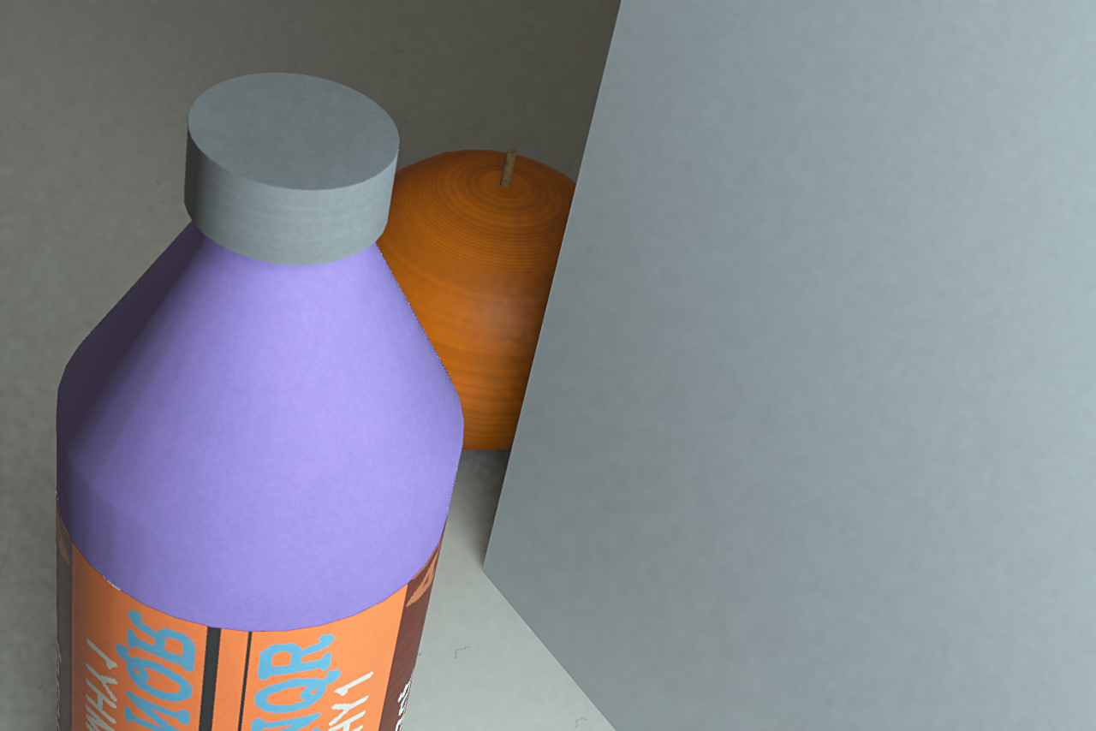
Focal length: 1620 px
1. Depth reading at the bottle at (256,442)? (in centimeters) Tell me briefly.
Roughly 23.9 cm from the viewpoint.
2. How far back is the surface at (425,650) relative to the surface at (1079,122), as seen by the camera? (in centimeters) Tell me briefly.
Close to 15.5 cm.
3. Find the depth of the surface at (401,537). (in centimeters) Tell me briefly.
Roughly 25.5 cm from the viewpoint.
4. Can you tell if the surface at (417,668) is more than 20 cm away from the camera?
yes
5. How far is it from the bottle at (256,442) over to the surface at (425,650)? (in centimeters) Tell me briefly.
It comes to 16.5 cm.
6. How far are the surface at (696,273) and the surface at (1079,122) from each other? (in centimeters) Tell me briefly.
That's roughly 9.4 cm.
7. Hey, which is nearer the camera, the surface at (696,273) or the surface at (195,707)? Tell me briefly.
Looks like the surface at (195,707).
